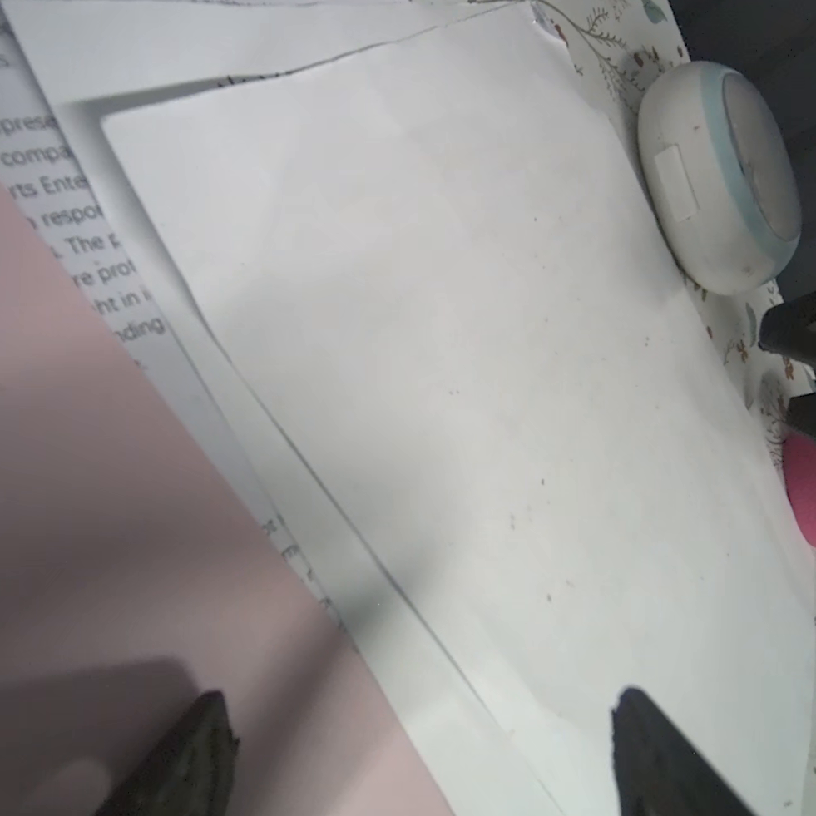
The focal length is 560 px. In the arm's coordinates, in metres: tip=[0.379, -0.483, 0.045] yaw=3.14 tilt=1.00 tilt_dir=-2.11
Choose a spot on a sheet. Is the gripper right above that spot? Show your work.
Sheet: pixel (432, 275)
Spot straight below the gripper: (335, 710)
Gap right in the image ≈ 0.024 m
Gap up in the image ≈ 0.101 m
Image right, in the arm's axes = (cos(yaw), sin(yaw)) = (cos(3.14), sin(3.14)) = (-1.000, 0.002)
Image up, in the arm's axes = (-sin(yaw), cos(yaw)) = (-0.002, -1.000)
Move = gap right × image right + gap up × image up = 0.024 × (-1.000, 0.002) + 0.101 × (-0.002, -1.000) = (-0.024, -0.101) m
Goal = tip + move = (0.379, -0.483) + (-0.024, -0.101) = (0.355, -0.584) m
Length of the move = √((-0.024)² + (-0.101)²) = 0.104 m
Lined up (within 0.02 m)? 0.104 ≥ 0.02, so no
